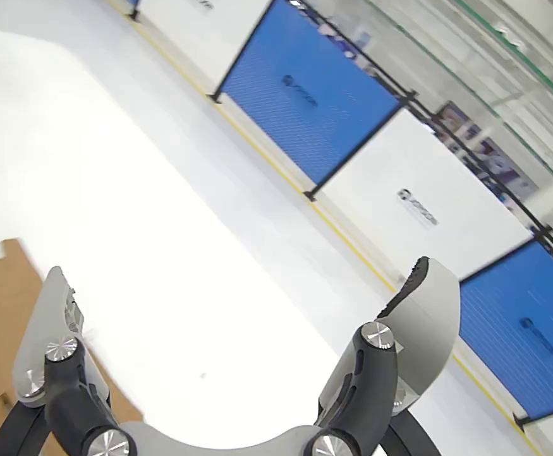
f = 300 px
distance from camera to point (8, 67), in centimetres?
40.8
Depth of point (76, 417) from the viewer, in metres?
0.060
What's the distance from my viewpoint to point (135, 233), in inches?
14.7
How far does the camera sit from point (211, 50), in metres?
2.782
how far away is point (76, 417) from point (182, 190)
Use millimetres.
470
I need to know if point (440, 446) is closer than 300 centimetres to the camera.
yes
